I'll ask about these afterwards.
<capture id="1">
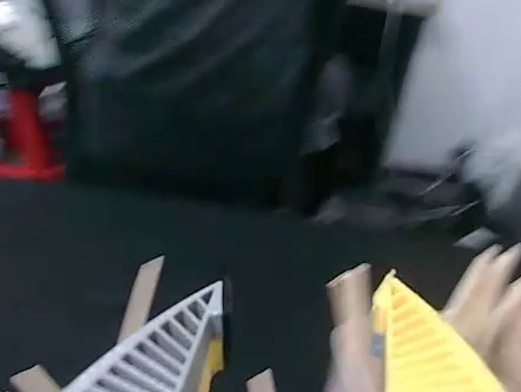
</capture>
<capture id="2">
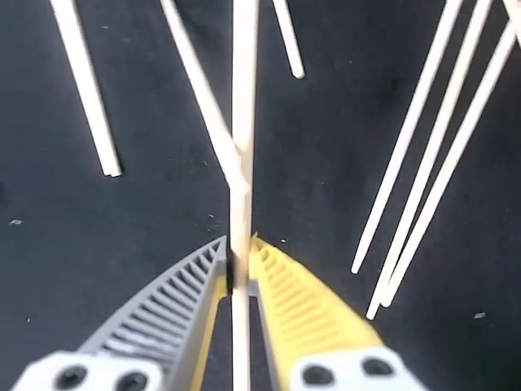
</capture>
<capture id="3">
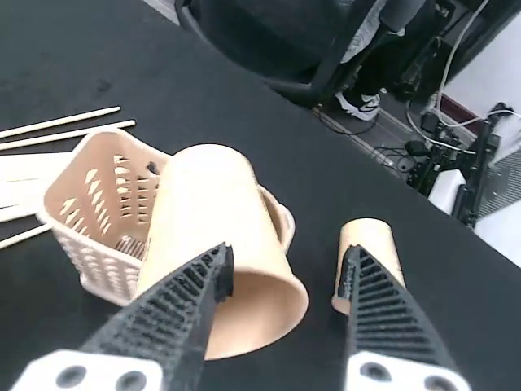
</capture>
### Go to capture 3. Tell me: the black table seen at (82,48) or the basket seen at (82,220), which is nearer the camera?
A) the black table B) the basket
B

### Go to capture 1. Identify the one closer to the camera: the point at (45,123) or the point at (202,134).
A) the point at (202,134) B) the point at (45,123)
A

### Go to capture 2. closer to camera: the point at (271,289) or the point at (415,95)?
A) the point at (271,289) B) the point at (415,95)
A

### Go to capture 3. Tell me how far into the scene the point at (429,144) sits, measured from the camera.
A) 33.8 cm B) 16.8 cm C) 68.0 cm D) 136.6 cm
D

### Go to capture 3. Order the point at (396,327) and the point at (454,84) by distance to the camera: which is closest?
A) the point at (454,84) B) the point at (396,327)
B

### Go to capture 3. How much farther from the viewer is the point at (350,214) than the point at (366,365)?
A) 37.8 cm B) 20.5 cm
A

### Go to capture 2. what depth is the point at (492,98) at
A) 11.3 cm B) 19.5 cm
B

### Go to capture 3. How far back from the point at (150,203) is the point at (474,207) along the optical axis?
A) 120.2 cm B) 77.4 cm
B

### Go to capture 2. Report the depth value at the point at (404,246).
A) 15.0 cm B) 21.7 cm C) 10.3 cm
B

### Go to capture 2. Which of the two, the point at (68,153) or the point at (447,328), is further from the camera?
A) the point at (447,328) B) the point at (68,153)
B

